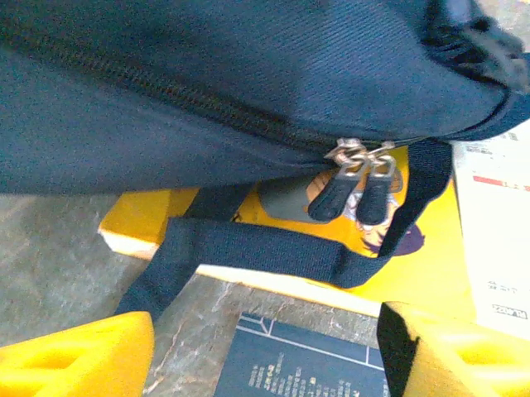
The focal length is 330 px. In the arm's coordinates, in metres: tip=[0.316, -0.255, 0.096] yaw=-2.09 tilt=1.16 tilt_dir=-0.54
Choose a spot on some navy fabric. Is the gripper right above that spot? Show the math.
Navy fabric: at (195, 241)
Going straight down, the gripper lands at: (259, 379)
Gap right in the picture ≈ -0.032 m
Gap up in the picture ≈ 0.054 m
Picture right, in the arm's axes = (cos(yaw), sin(yaw)) = (cos(-2.09), sin(-2.09)) = (-0.496, -0.868)
Picture up, in the arm's axes = (-sin(yaw), cos(yaw)) = (0.868, -0.496)
Move = gap right × picture right + gap up × picture up = -0.032 × (-0.496, -0.868) + 0.054 × (0.868, -0.496) = (0.063, 0.001) m
New position = tip + move = (0.316, -0.255) + (0.063, 0.001) = (0.379, -0.254) m
Length of the move = √(0.063² + 0.001²) = 0.063 m
Lined up (within 0.02 m)? 0.063 ≥ 0.02, so no
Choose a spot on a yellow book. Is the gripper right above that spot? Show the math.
Yellow book: at (426, 276)
Going straight down, the gripper lands at: (259, 379)
Gap right in the picture ≈ 0.091 m
Gap up in the picture ≈ 0.050 m
Picture right, in the arm's axes = (cos(yaw), sin(yaw)) = (cos(-2.09), sin(-2.09)) = (-0.496, -0.868)
Picture up, in the arm's axes = (-sin(yaw), cos(yaw)) = (0.868, -0.496)
Move = gap right × picture right + gap up × picture up = 0.091 × (-0.496, -0.868) + 0.050 × (0.868, -0.496) = (-0.002, -0.104) m
New position = tip + move = (0.316, -0.255) + (-0.002, -0.104) = (0.314, -0.359) m
Length of the move = √((-0.002)² + (-0.104)²) = 0.104 m
Lined up (within 0.02 m)? 0.104 ≥ 0.02, so no
